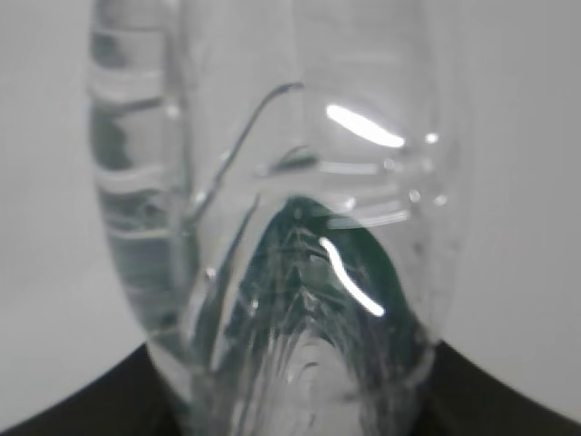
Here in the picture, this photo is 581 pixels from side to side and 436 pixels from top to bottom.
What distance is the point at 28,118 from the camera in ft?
0.863

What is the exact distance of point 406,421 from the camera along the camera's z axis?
7.5cm

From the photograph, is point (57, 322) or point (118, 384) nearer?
point (118, 384)

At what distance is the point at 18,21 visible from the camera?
0.816ft

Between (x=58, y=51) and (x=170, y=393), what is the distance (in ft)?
0.910

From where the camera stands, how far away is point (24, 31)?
254 mm

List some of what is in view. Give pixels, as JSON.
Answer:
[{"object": "bottle", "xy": [272, 227]}]

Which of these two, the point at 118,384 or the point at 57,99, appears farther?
the point at 57,99

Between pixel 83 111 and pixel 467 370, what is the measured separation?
30.6 centimetres

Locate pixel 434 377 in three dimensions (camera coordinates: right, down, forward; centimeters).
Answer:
(2.3, 2.9, 7.4)

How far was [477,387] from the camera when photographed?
0.231ft

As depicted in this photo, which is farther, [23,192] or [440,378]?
[23,192]

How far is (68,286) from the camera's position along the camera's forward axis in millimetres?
311

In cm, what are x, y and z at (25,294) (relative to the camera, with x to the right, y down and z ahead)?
(-16.1, 5.6, 27.2)

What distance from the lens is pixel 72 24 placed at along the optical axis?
292 millimetres

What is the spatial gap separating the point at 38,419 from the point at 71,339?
291 millimetres

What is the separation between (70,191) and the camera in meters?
0.303

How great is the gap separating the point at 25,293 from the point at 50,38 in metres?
0.156
